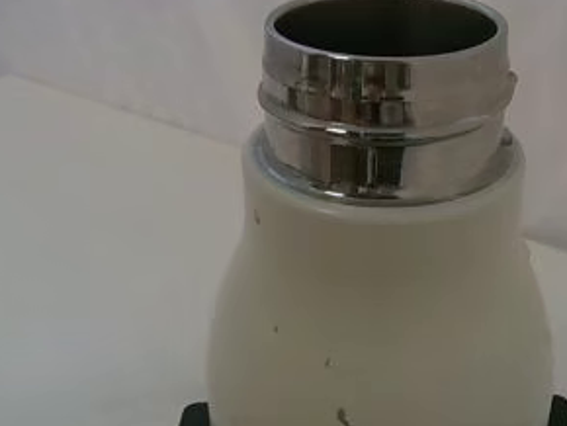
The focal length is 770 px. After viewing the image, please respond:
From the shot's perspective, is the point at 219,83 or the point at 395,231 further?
the point at 219,83

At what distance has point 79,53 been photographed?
0.652 meters

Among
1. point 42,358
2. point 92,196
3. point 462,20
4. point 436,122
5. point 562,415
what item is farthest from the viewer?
point 92,196

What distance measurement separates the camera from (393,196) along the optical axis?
11.5 centimetres

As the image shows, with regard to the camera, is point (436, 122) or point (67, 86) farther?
point (67, 86)

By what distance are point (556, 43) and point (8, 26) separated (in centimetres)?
49.5

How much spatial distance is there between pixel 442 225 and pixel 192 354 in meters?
0.299

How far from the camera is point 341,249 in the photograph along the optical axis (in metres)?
0.118

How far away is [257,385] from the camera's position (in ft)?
0.446

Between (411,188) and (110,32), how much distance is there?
0.541 meters

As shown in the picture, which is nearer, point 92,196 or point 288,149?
point 288,149

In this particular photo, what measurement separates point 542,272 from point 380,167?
0.362 meters

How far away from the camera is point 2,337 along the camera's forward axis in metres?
0.419

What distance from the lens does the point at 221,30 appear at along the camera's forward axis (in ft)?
1.767

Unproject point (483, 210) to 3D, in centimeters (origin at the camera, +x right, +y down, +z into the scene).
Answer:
(3.1, 0.0, 11.8)

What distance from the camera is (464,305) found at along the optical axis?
0.123 metres

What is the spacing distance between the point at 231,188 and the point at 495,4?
0.229 m

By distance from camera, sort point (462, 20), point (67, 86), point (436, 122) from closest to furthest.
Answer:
point (436, 122) < point (462, 20) < point (67, 86)

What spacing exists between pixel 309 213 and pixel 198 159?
0.479 m

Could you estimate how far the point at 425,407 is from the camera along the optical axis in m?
0.126

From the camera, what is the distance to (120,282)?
1.498ft

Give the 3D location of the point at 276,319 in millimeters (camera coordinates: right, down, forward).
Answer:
(-1, 18, 129)

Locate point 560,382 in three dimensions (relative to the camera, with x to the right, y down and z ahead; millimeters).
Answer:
(135, 82, 368)
